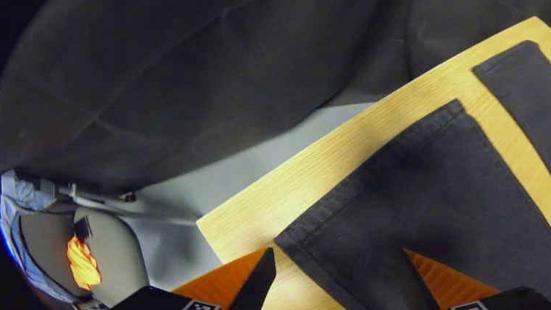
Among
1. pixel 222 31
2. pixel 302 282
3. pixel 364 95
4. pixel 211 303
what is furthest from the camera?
pixel 364 95

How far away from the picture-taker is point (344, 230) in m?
0.185

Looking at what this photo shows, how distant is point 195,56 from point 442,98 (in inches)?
19.99

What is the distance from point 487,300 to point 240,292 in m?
0.115

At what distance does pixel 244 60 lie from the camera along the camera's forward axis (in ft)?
1.838

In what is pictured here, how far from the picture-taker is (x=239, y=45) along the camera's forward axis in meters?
0.508

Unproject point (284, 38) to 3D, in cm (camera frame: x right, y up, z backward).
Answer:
(0.5, 33.6, -53.1)

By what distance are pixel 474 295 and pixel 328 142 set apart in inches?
6.93

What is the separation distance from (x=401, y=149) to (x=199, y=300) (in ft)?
0.664

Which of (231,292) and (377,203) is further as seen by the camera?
(377,203)

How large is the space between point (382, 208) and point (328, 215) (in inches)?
1.91

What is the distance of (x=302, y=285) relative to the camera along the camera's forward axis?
182 mm

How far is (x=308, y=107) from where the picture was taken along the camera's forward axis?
882 mm

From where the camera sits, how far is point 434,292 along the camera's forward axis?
0.238ft

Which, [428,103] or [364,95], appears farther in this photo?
[364,95]

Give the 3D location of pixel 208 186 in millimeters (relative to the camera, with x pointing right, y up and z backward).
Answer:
(-340, -172, -1126)

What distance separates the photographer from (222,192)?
1.108 metres

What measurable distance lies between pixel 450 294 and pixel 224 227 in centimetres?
18.8

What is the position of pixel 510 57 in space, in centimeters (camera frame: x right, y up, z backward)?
(29.5, 15.5, -16.2)

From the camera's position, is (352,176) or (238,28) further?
(238,28)

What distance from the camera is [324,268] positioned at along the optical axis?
18.0 centimetres

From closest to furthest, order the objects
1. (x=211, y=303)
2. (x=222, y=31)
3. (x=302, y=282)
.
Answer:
(x=211, y=303) → (x=302, y=282) → (x=222, y=31)

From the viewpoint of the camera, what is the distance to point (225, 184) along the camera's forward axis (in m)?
1.107
